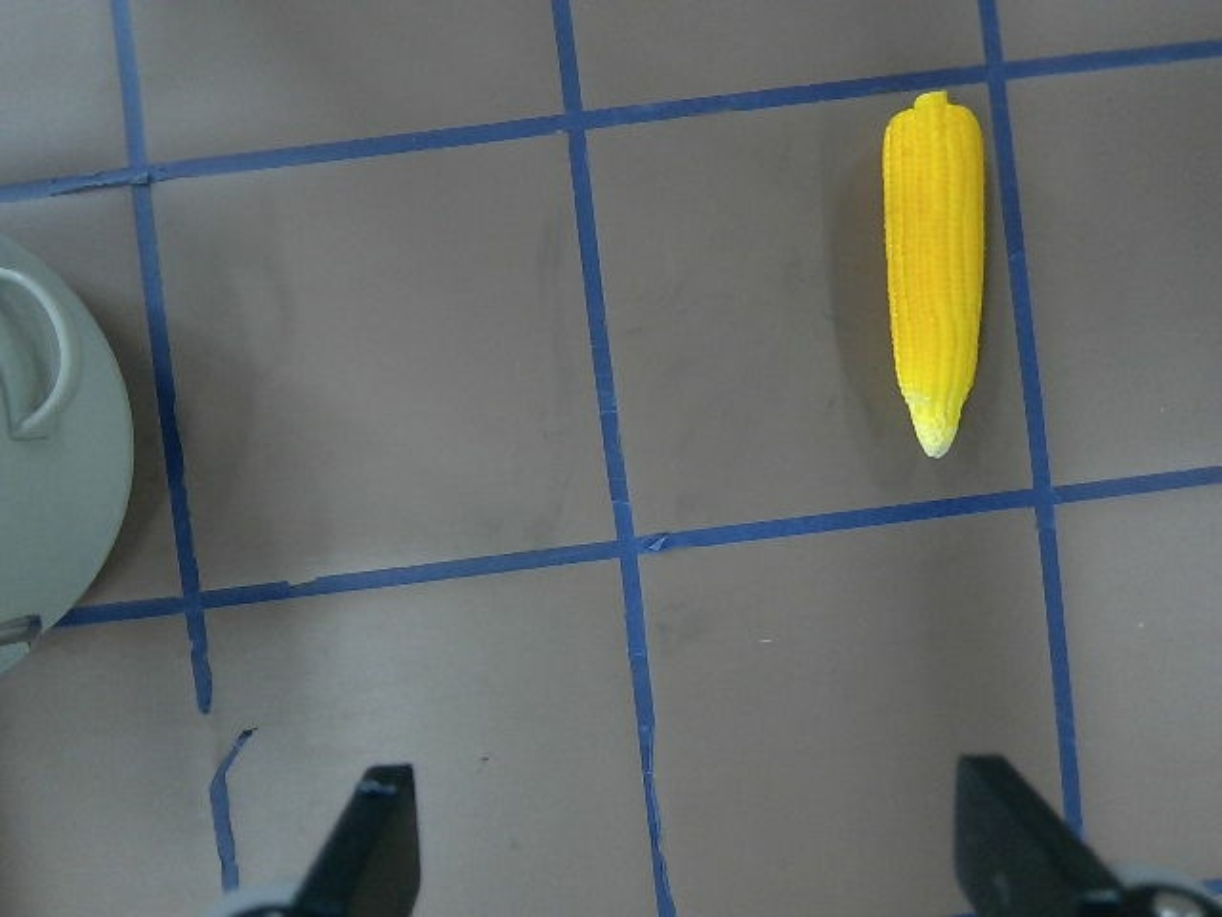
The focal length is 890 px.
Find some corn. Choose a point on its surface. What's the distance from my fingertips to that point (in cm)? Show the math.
Where the fingertips would meet: pixel (681, 781), depth ≈ 16.0 cm
Corn: pixel (930, 277), depth ≈ 45.1 cm
Ahead = object depth - fingertip depth = 45.1 - 16.0 = 29.1 cm
Right of the fingertips ≈ 14.9 cm
Down from the fingertips ≈ -15.1 cm
Distance = √(ahead² + right² + down²) = √(29.1² + 14.9² + (-15.1)²) = 36.0 cm
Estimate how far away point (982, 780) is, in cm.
13.5
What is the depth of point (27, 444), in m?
0.378
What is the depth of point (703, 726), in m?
0.500
